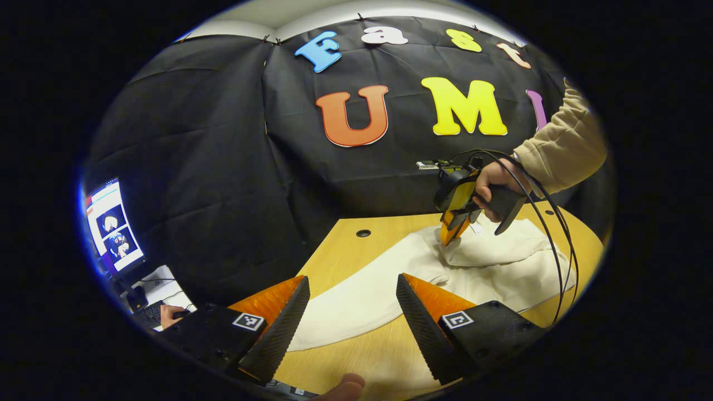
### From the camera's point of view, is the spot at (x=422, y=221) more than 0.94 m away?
No.

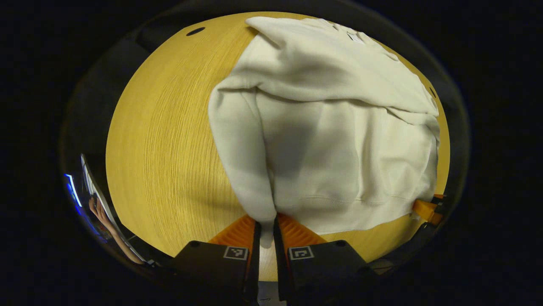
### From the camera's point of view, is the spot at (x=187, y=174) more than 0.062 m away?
Yes.

